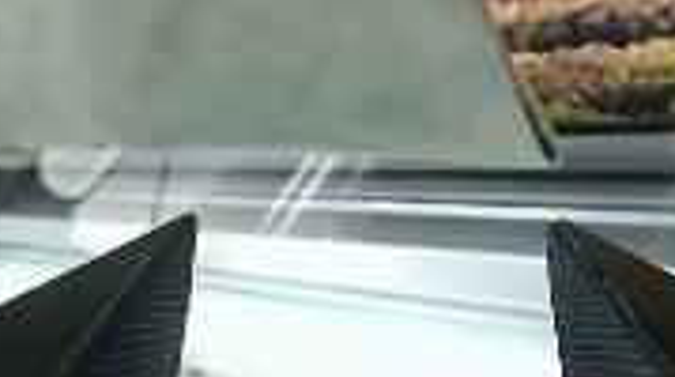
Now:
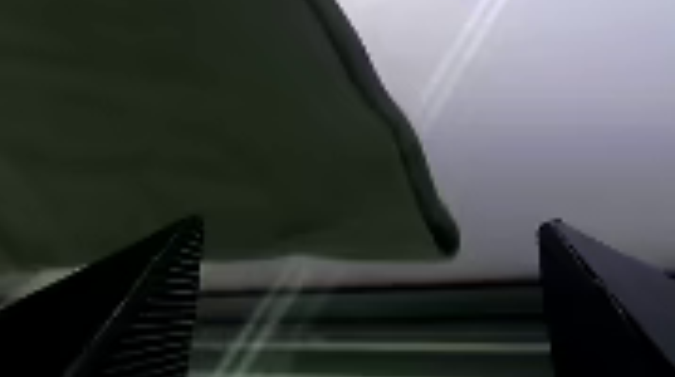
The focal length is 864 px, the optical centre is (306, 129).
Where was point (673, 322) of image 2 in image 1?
on the gripper
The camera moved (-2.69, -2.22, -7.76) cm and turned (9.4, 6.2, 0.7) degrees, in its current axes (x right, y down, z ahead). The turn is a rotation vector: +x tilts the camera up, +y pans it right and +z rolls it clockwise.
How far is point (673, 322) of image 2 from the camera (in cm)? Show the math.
In image 1: it moves with the camera, so can't triangulate
Depth ~ 12.7 cm
